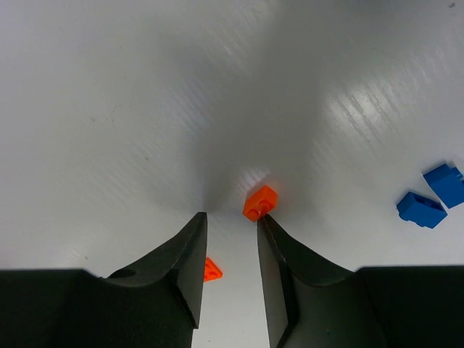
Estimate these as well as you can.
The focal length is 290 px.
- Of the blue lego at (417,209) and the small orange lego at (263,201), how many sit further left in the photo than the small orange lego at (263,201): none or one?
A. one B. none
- B
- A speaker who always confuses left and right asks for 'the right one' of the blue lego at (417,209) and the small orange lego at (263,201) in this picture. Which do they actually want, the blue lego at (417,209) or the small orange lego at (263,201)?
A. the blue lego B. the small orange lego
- B
